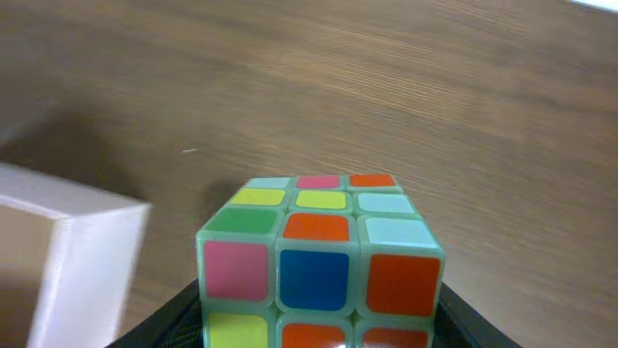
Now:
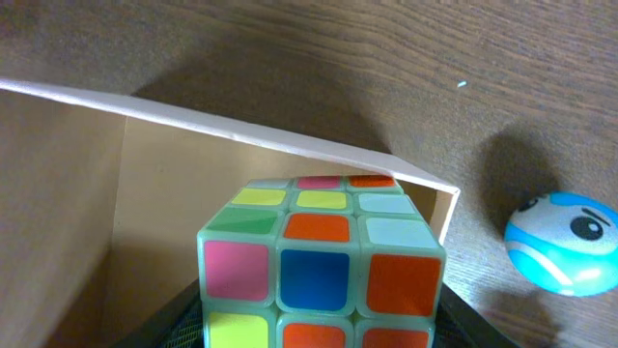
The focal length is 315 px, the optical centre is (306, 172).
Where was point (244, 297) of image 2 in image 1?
moved
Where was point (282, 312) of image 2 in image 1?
moved
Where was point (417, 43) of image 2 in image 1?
[163, 126]
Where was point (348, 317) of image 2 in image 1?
moved
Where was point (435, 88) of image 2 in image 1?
[175, 154]
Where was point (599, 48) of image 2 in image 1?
[274, 130]
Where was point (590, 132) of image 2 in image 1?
hidden
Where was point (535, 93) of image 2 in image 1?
[238, 157]
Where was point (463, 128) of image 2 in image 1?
[194, 179]
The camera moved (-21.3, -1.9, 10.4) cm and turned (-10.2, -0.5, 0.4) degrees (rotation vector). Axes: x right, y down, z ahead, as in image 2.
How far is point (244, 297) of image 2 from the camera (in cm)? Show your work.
Same point in image 1: it moved, so can't triangulate
Estimated depth ≈ 7.2 cm
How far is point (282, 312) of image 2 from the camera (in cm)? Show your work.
Same point in image 1: it moved, so can't triangulate
Estimated depth ≈ 7.2 cm
